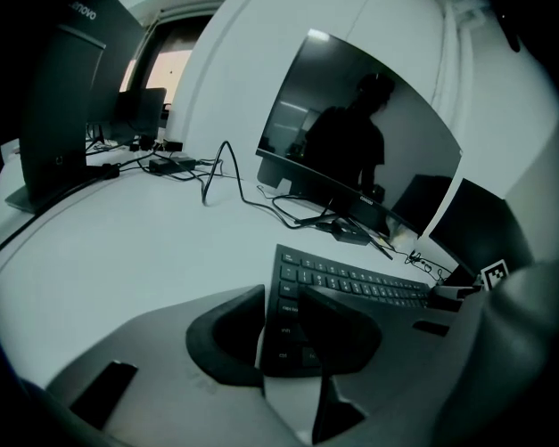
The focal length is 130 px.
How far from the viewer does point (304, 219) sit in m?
0.315

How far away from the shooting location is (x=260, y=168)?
1.313 feet

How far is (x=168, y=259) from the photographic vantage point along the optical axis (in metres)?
0.119

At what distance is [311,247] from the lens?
0.804 ft

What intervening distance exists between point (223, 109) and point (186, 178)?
0.345 m

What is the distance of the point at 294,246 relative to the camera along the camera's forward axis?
0.228m

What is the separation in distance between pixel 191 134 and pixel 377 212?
31.79 inches

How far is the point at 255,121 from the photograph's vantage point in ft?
1.379

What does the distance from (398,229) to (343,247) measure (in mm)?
331

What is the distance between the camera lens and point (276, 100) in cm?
23.3

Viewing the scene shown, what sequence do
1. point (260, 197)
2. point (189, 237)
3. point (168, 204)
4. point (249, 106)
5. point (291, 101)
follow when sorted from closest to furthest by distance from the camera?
point (189, 237), point (168, 204), point (291, 101), point (260, 197), point (249, 106)

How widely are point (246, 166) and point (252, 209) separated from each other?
0.273 metres

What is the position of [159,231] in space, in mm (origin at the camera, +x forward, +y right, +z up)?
(140, -155, -11)

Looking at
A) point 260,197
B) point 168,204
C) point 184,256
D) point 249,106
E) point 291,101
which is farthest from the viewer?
point 249,106

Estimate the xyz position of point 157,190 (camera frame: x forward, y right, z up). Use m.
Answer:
(0.205, -0.237, 0.062)

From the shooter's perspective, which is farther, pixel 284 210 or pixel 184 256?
pixel 284 210

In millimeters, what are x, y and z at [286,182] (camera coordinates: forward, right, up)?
(414, 23, 132)

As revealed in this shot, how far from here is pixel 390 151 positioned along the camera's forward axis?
0.259m

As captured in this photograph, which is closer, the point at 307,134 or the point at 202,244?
the point at 202,244

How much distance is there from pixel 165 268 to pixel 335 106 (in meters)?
0.408

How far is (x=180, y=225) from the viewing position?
166 mm

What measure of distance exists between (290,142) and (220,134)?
1.135 ft
